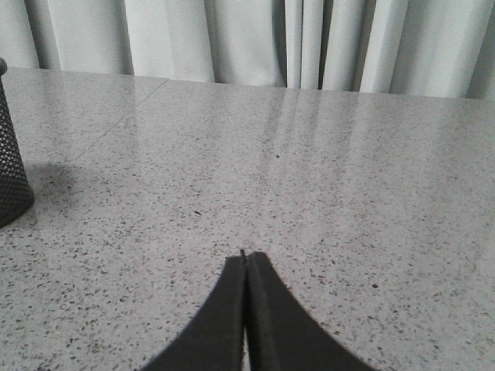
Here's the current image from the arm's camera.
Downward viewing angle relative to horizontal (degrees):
30 deg
